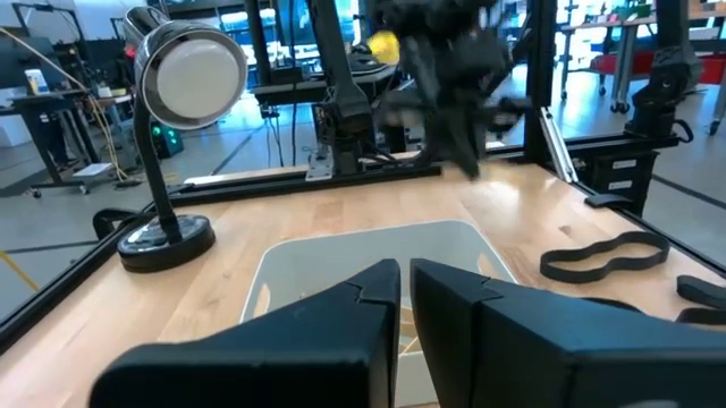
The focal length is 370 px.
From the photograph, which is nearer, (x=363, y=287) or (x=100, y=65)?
(x=363, y=287)

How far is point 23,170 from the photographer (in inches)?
154.14

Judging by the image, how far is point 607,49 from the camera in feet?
12.75

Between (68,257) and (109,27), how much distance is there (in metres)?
2.85

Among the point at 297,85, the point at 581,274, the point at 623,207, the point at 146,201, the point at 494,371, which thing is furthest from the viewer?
the point at 146,201

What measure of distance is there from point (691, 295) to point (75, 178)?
443.7cm

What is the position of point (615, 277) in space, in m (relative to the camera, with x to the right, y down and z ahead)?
(0.255, 0.071, 0.372)

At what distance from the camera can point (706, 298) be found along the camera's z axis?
1.053ft

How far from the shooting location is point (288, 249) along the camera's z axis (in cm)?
35.0

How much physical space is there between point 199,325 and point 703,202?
2774 mm

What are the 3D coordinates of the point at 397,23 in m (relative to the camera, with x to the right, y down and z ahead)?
(0.038, -0.221, 0.437)

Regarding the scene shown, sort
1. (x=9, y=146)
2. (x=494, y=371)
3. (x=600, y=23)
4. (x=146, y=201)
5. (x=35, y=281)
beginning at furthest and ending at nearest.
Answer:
(x=9, y=146), (x=600, y=23), (x=146, y=201), (x=35, y=281), (x=494, y=371)

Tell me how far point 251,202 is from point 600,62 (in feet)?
14.83

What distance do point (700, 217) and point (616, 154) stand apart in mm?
1861

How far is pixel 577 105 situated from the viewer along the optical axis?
12.371 feet

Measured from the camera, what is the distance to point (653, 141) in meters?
0.69

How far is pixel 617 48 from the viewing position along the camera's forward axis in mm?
3697

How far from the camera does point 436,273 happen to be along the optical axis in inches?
3.12

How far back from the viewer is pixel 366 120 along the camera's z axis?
0.68 m

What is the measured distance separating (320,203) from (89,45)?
431.0 cm

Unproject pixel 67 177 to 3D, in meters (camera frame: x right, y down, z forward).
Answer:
(-2.922, -0.299, 3.556)

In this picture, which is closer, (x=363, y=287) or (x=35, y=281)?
(x=363, y=287)

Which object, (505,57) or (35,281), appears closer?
(505,57)
